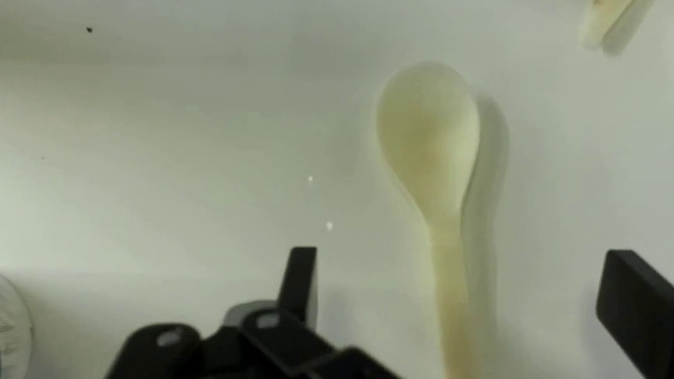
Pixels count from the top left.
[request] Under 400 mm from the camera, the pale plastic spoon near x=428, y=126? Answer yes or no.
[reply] Yes
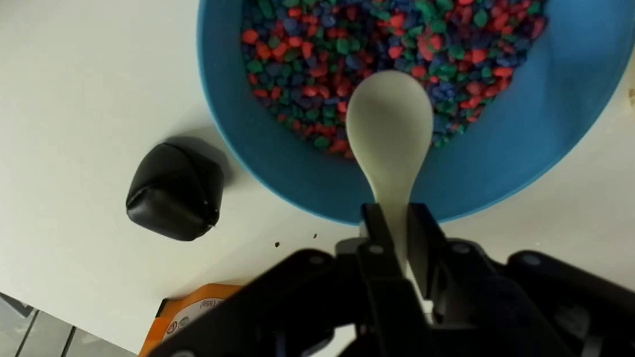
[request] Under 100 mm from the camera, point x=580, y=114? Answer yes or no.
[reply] No
